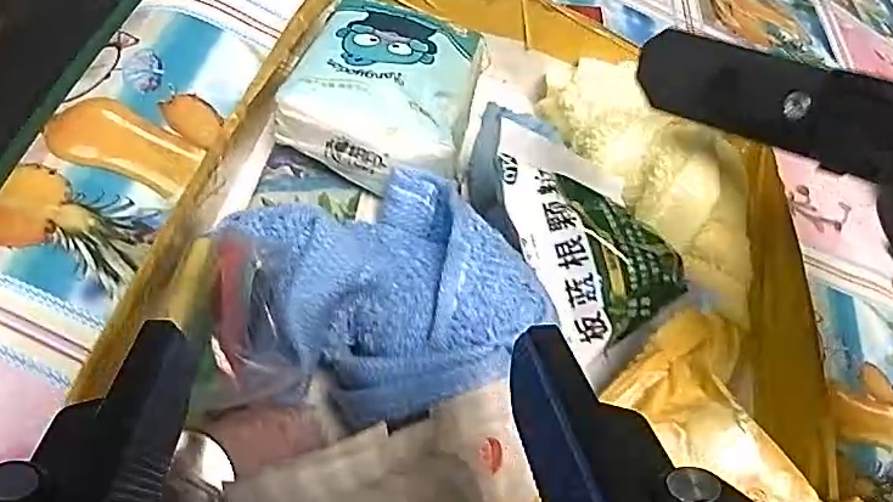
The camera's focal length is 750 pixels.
Q: Which direction word would guide someone correctly about where the tissue pack is relative to the green-and-white sachet at <601, 281>, left or right?
A: left
Q: The pale yellow towel at <650, 147> would linger in the frame longest under a pan in which direction, left or right?
A: right
Q: Suppose the picture is reflected across a vertical line. Would the green-and-white sachet at <601, 281> then sit to the left or right of the tissue pack?
A: left
